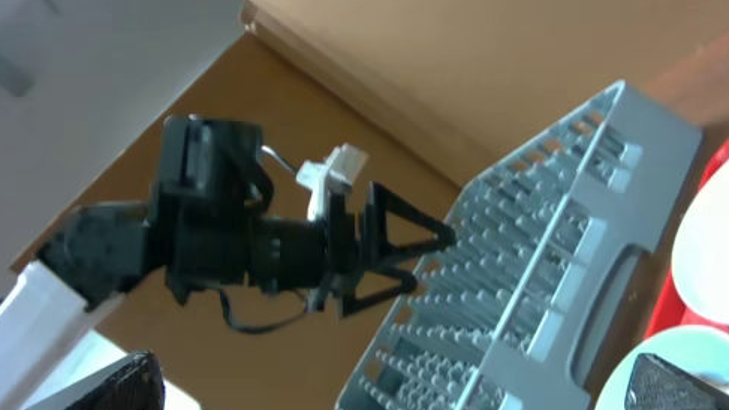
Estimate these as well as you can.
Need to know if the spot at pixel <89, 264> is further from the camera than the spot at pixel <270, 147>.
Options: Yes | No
No
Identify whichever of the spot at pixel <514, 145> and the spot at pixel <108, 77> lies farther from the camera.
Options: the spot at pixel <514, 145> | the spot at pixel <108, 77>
the spot at pixel <108, 77>
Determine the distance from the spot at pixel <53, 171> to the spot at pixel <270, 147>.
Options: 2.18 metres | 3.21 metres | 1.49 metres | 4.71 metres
2.18 metres
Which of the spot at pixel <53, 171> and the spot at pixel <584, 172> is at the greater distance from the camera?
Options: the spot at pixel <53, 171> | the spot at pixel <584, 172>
the spot at pixel <53, 171>
